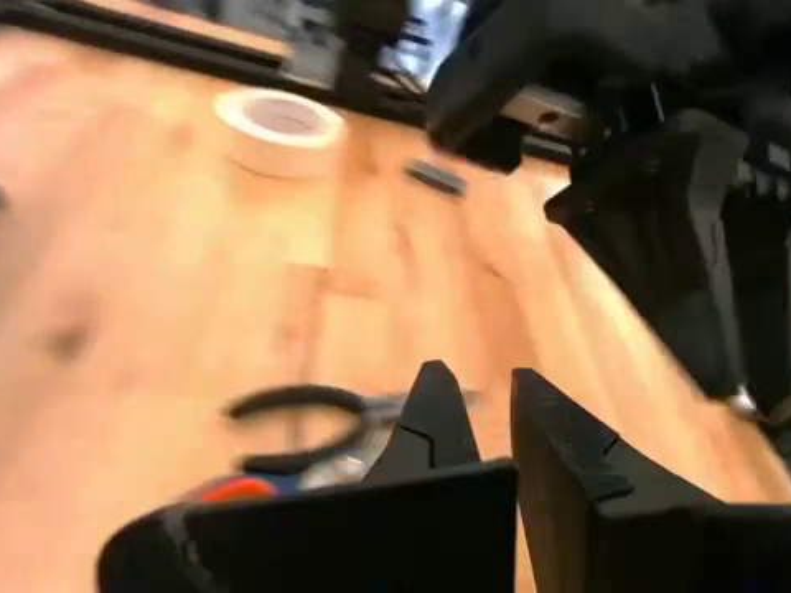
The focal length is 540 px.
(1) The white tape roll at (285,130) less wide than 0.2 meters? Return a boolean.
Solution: true
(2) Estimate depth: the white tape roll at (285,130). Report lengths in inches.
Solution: It's roughly 21 inches from the lens.
